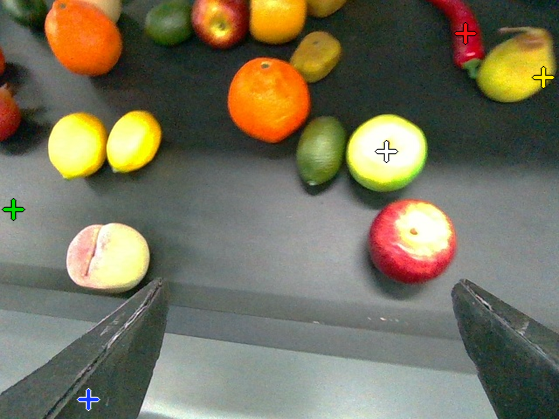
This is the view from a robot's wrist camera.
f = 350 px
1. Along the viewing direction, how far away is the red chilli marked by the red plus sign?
about 17.9 inches
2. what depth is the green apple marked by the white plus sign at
about 14.5 inches
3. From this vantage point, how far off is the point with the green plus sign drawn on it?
about 18.6 inches
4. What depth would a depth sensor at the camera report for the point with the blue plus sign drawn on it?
about 2.6 inches
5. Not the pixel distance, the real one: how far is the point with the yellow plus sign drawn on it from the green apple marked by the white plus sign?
about 8.4 inches
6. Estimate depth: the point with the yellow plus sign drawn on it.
about 15.6 inches
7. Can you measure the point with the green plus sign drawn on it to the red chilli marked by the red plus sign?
about 25.7 inches
